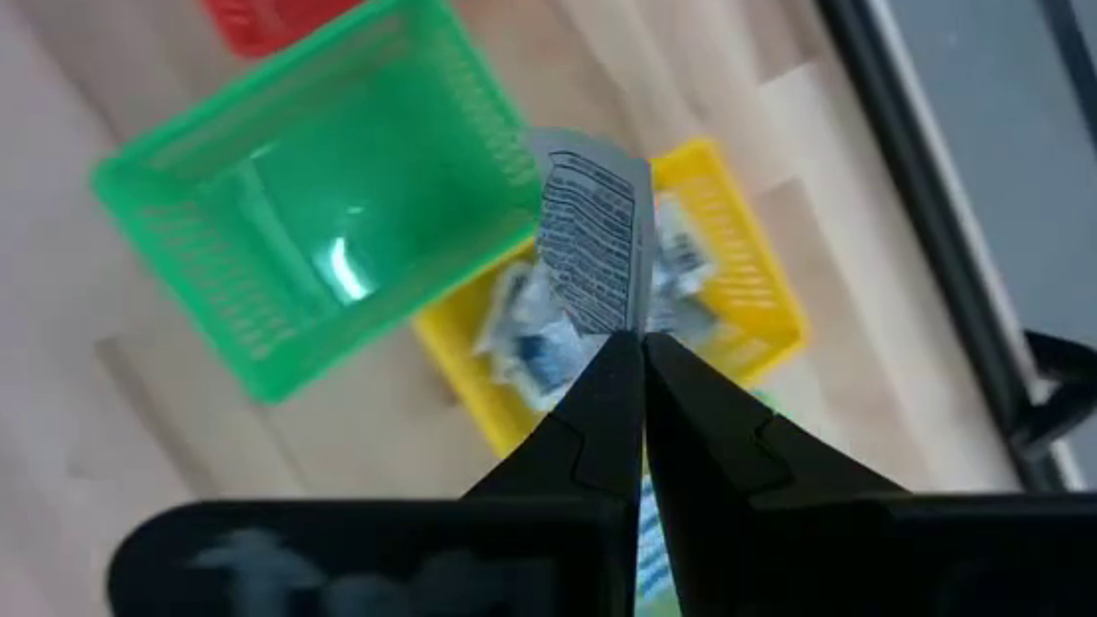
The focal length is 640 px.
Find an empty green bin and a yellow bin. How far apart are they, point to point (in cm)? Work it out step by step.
Empty green bin: pixel (323, 202), depth ≈ 30.7 cm
Yellow bin: pixel (726, 291), depth ≈ 34.4 cm
Difference across the image ≈ 20.5 cm
Depth difference = 34.4 − 30.7 = 3.7 cm
Distance = √(difference across the image² + depth difference²) = √(20.5² + 3.7²) = 20.8 cm
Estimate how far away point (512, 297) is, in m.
0.304
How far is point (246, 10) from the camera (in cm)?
27.1
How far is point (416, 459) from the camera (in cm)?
32.7
